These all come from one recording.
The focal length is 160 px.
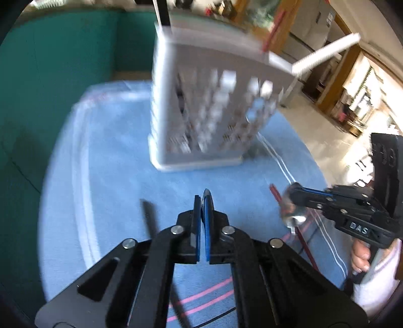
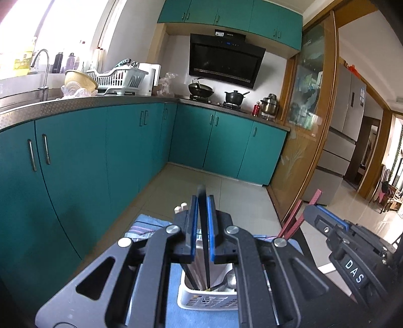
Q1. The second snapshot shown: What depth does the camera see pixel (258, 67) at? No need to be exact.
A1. ~158 cm

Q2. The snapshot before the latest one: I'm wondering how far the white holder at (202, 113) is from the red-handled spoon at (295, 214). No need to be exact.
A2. ~15 cm

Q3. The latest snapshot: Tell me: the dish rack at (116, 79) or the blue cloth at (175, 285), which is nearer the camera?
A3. the blue cloth

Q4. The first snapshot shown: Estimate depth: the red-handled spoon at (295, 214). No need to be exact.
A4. ~15 cm

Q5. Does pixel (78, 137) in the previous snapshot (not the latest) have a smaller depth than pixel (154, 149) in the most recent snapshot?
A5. yes

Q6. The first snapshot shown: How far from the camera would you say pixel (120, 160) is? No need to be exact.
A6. ~18 cm

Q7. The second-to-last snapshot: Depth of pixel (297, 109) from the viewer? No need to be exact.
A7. ~222 cm

